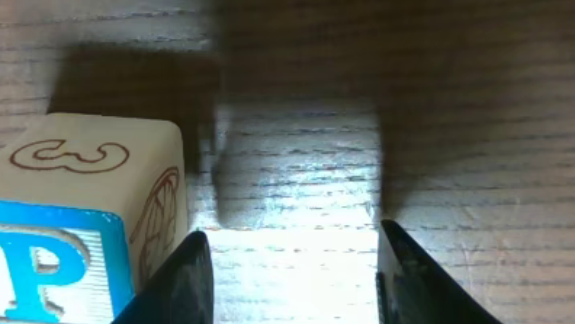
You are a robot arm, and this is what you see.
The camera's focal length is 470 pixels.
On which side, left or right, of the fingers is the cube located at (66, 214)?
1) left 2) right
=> 1
